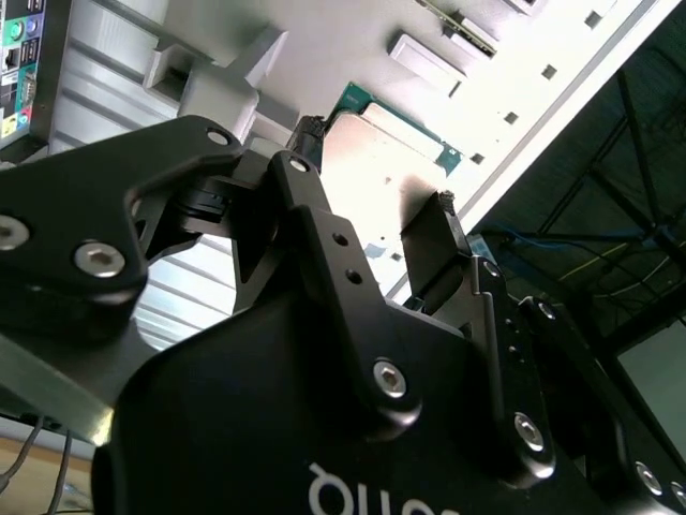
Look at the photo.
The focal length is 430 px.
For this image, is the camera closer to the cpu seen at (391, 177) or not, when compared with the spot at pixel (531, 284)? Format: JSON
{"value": true}
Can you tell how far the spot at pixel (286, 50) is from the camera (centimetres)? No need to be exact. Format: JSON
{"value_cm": 30}
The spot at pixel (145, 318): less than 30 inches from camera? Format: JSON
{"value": true}
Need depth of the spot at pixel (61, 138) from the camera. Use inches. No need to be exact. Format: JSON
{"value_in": 14}
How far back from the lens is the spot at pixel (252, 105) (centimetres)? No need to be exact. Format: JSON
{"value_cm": 19}
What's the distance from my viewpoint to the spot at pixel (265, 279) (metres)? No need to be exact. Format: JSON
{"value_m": 0.10}
